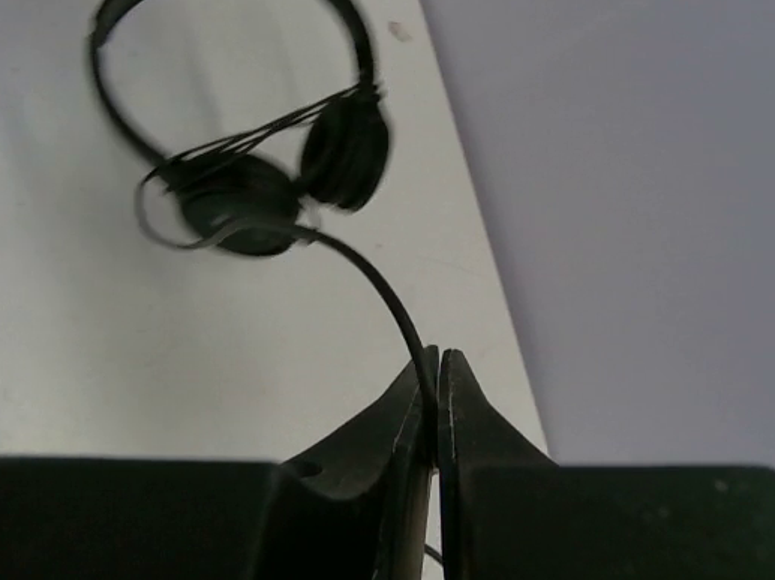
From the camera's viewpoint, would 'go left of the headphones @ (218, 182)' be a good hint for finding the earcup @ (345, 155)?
No
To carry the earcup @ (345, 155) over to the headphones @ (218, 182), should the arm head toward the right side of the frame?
No
